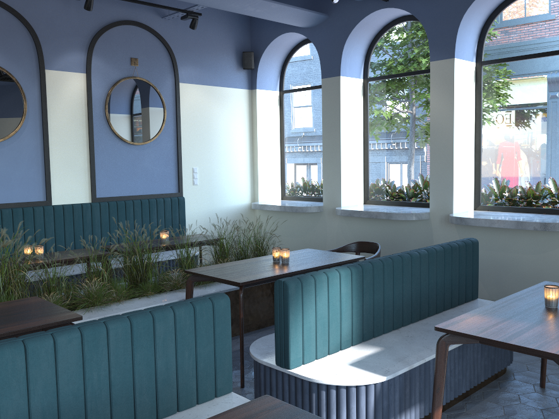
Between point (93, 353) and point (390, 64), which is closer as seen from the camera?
point (93, 353)

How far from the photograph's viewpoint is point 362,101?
7.50 m

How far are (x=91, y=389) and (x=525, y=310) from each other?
2.31 meters

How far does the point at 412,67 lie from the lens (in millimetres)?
6951

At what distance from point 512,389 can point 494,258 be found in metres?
2.17

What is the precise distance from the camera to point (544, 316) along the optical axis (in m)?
3.00

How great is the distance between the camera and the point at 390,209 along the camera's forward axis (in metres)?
6.74

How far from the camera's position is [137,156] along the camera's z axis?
7.13 metres

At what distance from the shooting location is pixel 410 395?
10.6 ft

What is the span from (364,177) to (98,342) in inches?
224

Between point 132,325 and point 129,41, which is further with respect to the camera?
point 129,41

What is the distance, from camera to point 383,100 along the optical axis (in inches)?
287

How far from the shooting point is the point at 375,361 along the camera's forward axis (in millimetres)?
3232

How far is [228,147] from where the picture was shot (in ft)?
26.7

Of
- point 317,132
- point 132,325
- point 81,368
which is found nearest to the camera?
point 81,368

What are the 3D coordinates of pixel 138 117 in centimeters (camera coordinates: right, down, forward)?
(-179, -117, 709)

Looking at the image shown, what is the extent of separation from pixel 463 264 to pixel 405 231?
2221 mm

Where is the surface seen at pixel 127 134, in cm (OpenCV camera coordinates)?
(-190, -94, 700)

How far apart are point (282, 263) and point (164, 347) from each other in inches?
87.9

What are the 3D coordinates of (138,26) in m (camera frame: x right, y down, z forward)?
(-1.77, -2.30, 7.03)

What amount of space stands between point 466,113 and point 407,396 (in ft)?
13.0

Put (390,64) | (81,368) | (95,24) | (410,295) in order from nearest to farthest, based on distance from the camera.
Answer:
(81,368), (410,295), (95,24), (390,64)

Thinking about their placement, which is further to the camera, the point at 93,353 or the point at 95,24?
the point at 95,24
